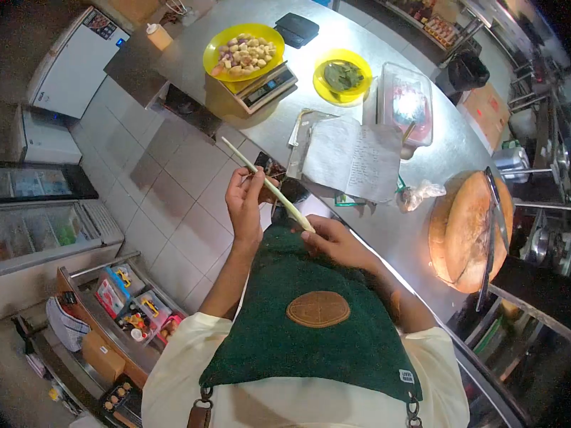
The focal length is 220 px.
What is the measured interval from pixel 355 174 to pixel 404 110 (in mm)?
232

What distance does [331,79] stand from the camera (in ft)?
1.760

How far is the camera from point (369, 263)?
37.1 centimetres

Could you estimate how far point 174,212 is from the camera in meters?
1.516

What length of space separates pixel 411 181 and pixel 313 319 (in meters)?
0.499

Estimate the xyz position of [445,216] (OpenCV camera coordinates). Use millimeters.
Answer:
(446, 6, 486)

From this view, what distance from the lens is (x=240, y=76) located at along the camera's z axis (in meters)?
0.462

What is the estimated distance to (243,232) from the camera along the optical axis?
0.371 m

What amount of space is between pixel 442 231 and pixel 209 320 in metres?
0.621

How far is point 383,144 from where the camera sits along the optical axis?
1.636 feet

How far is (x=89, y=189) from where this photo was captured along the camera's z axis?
5.095 feet

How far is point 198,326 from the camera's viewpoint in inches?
13.86

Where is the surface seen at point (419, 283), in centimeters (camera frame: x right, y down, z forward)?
(46.7, 23.6, 62.5)

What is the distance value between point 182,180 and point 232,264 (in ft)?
4.301

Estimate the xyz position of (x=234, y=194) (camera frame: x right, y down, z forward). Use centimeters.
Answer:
(-9.1, -3.6, 38.3)

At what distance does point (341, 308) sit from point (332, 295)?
0.039 meters

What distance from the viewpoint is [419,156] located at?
0.563 metres
